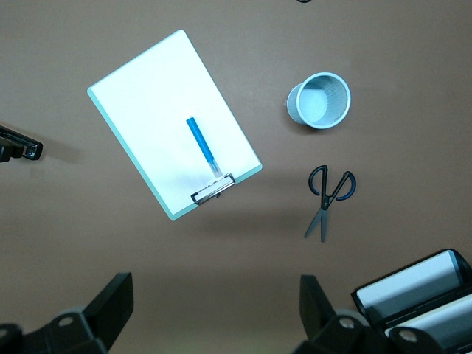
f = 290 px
Q: Give me the width of the clipboard at (146, 99), please. Answer in centimetres. Tell me briefly.
A: 22.2 centimetres, roughly.
Q: Taking depth into account, what's the distance between the scissors at (327, 199) and the blue marker at (190, 121) in centimetres? Tell me briefly.
A: 31.9 centimetres or so.
